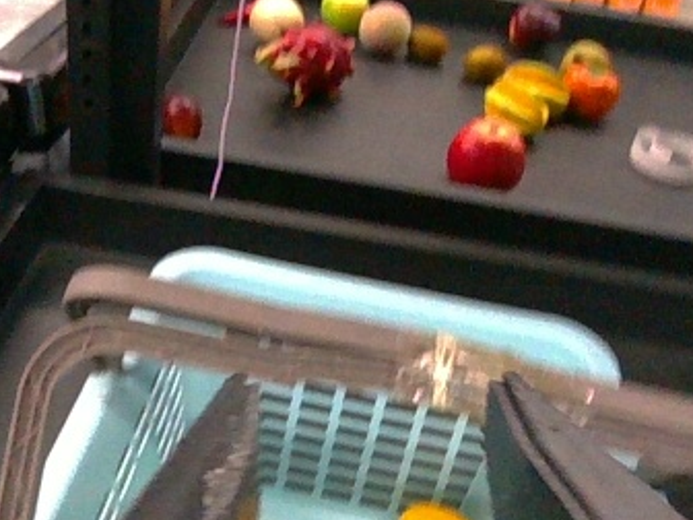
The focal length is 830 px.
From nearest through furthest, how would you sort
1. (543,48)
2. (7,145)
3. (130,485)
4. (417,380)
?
(417,380)
(130,485)
(7,145)
(543,48)

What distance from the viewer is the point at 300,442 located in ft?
1.958

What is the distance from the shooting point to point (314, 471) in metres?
0.606

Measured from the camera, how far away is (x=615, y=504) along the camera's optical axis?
0.251ft

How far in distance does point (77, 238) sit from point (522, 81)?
724mm

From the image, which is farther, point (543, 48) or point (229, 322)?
point (543, 48)

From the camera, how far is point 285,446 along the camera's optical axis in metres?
0.599

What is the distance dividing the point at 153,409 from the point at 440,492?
8.97 inches

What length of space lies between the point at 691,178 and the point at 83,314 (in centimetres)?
106.7

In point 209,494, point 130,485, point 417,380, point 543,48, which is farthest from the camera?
point 543,48

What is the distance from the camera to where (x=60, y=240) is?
828mm

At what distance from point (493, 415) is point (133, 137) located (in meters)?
0.769

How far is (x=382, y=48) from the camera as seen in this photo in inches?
54.64

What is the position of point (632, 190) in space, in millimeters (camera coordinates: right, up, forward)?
(390, 95, 1155)

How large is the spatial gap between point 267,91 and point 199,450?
116.4 cm

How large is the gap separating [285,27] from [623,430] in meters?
1.062

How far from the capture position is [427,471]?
59.0 centimetres

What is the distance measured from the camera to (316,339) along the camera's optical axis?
1.023ft

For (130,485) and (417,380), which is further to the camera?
(130,485)

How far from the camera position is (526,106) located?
120.4 cm

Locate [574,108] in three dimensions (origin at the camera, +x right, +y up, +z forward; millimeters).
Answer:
(353, 236, 1302)

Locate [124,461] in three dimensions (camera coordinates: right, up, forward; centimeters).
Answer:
(-12.0, -10.8, 43.8)
